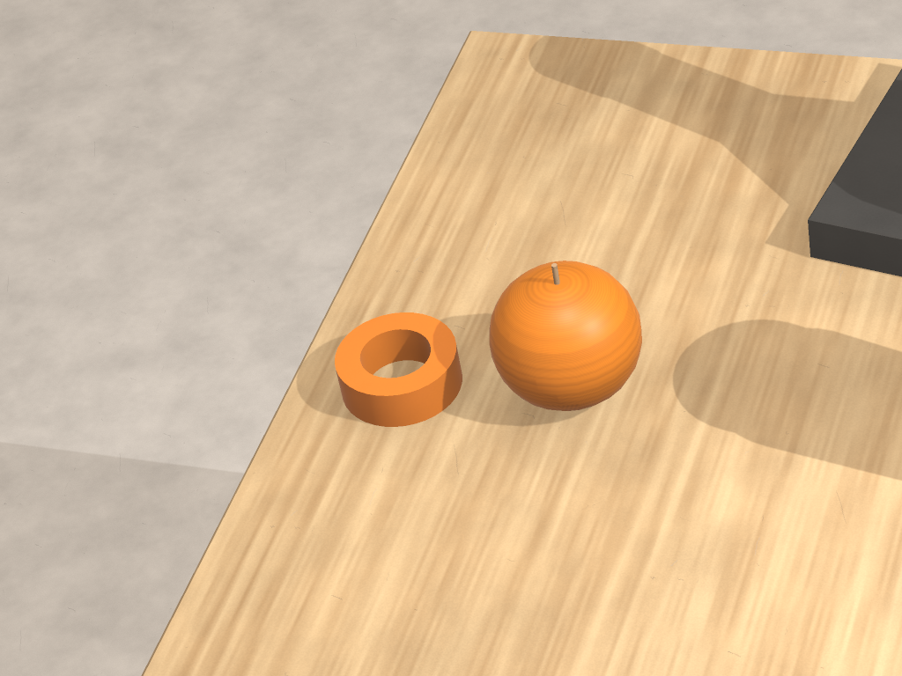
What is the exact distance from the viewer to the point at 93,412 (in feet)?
8.140

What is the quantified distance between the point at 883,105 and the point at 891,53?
150.0cm

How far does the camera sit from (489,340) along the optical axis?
3.760ft

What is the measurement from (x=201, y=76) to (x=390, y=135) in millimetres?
257

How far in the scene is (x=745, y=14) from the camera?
280.3 cm

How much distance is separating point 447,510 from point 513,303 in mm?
93

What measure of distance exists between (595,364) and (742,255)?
5.21 inches

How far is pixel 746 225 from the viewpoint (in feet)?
4.046

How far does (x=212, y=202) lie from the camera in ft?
8.845

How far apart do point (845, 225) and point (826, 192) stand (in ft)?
0.084

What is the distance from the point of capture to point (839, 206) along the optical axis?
47.11 inches

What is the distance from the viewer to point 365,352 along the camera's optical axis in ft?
3.882

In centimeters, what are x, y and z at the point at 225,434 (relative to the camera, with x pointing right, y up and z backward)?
(-20.9, -8.9, -243.2)

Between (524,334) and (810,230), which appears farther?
(810,230)

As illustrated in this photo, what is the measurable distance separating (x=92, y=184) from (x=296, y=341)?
365 mm

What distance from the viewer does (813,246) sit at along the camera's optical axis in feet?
3.948

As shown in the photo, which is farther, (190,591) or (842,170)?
(842,170)

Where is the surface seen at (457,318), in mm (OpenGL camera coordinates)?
(3, 9, -1214)

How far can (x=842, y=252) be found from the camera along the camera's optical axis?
47.13 inches

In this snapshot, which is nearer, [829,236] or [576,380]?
[576,380]

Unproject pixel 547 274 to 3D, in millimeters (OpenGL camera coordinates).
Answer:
(42, 28, -1134)
